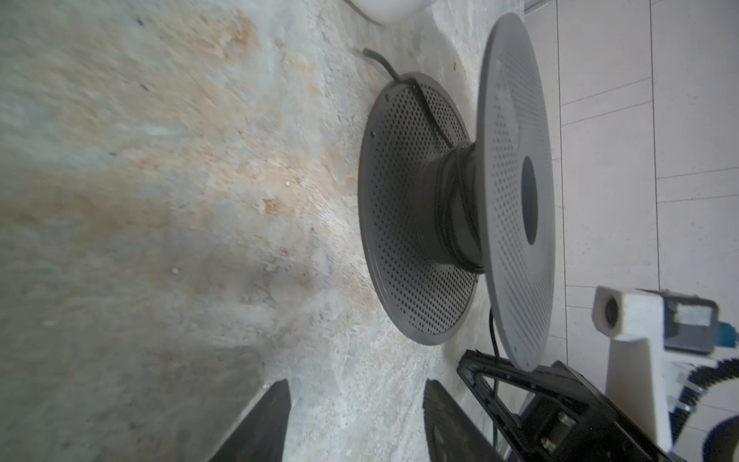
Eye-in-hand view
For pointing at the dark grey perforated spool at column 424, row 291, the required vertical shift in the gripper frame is down.
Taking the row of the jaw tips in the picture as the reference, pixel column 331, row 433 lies below it.
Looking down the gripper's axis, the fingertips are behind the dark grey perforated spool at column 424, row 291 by 9.2 centimetres.
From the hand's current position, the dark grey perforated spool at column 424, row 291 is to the right.
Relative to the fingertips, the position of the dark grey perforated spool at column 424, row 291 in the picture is higher.
